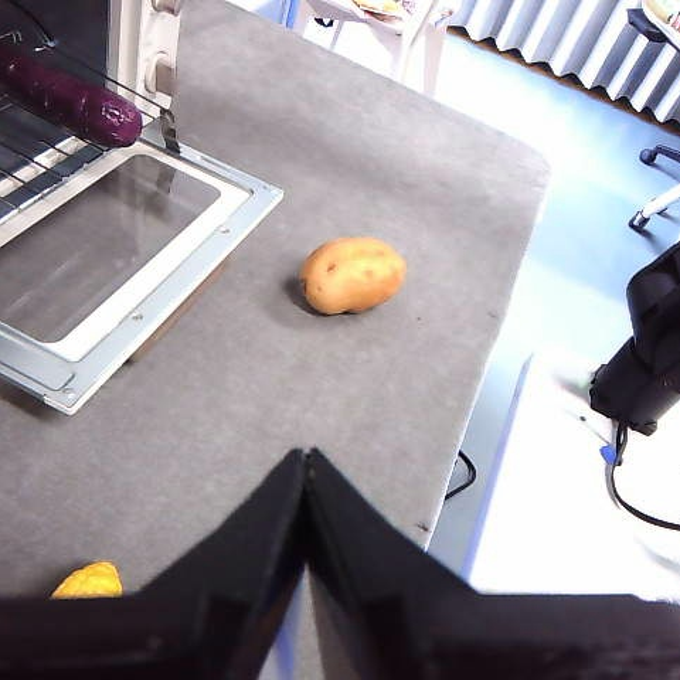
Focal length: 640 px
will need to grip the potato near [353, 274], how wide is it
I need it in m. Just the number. 0.061
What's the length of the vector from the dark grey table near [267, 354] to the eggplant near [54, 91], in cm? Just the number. 24.7
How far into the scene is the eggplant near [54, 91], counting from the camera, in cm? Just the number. 46.6
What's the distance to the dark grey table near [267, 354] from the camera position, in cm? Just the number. 50.6
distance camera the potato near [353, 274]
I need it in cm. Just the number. 52.0
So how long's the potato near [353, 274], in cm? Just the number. 9.0
